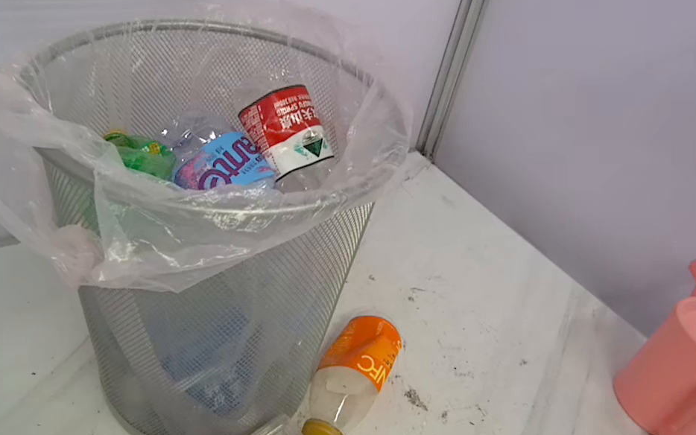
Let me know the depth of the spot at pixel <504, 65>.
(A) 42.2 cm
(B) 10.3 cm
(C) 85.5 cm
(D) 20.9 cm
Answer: (C)
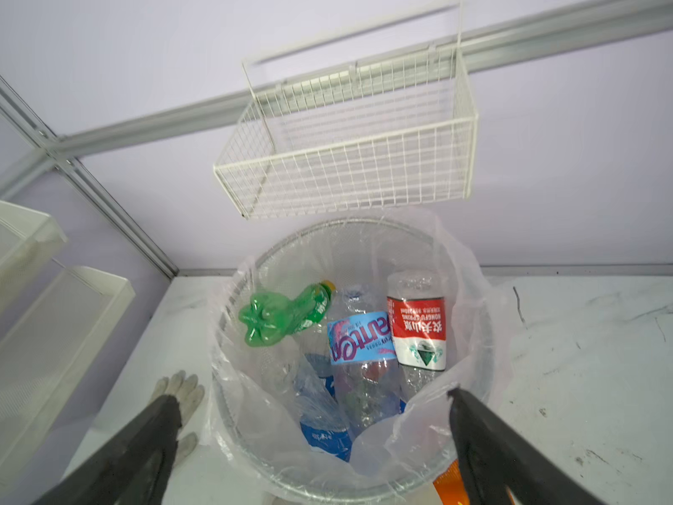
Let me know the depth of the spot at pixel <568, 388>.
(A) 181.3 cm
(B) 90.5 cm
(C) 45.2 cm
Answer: (C)
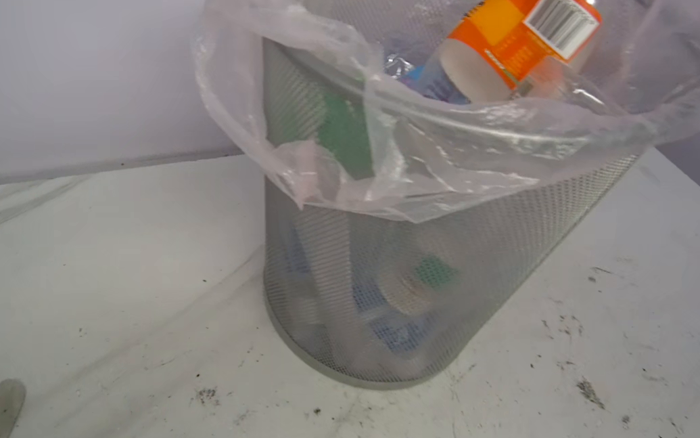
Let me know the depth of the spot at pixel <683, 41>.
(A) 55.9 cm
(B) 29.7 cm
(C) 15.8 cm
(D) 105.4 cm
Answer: (B)
